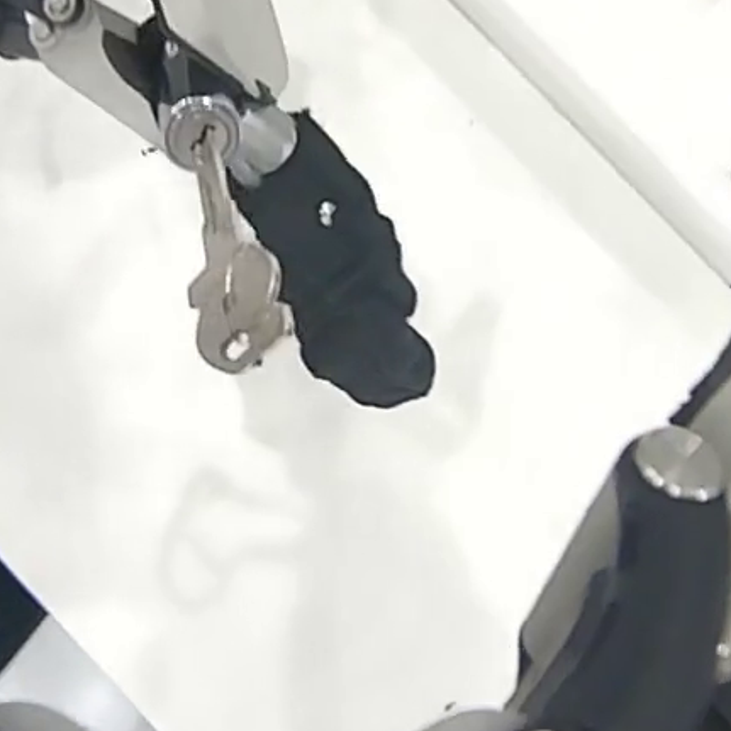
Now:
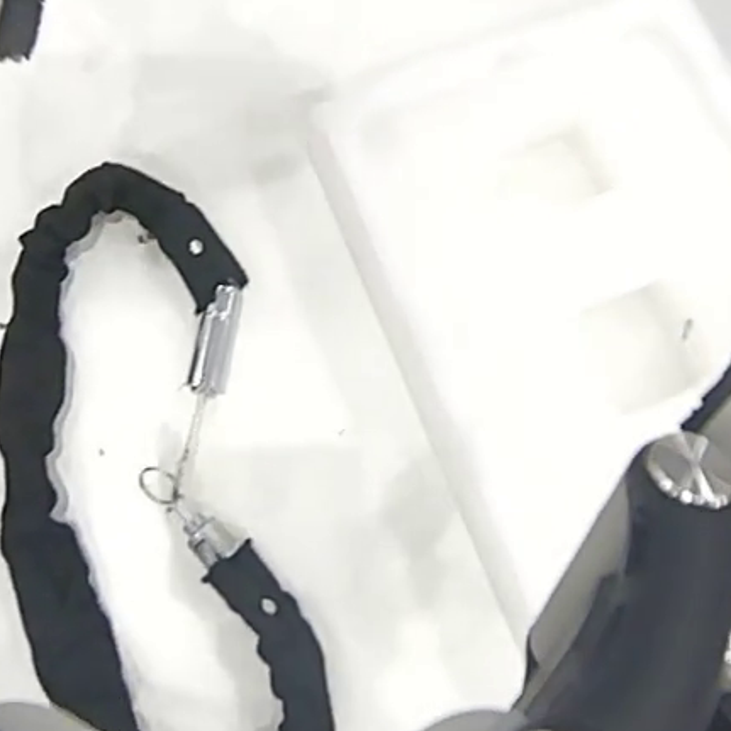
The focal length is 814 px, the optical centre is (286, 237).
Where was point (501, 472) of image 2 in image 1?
[621, 90]
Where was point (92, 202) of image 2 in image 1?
hidden
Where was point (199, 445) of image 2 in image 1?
hidden
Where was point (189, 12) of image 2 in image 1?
out of view
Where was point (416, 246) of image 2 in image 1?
out of view
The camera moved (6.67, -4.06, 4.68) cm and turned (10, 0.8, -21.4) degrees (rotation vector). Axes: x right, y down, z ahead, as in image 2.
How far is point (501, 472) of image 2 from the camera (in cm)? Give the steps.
Match in image 1: (621, 90)
Lens distortion: small
Without the rotation = (621, 90) rotated by (-10, -0.8, 21.4) degrees = (611, 359)
Disparity in y = 359 - 472 = -113 px
Pixels from centre = 359 - 237 = 122 px
Depth = (focal length * move down - pixels from centre * move ahead) / disparity = (814 * (-4.06) - 122 * 4.68) / (-113) = (-3304.84 - 570.96) / (-113) = -3875.8 / (-113) = 34.3 cm
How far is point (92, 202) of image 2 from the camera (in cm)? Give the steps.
Match in image 1: hidden, so can't triangulate
Estimated depth: about 39.5 cm
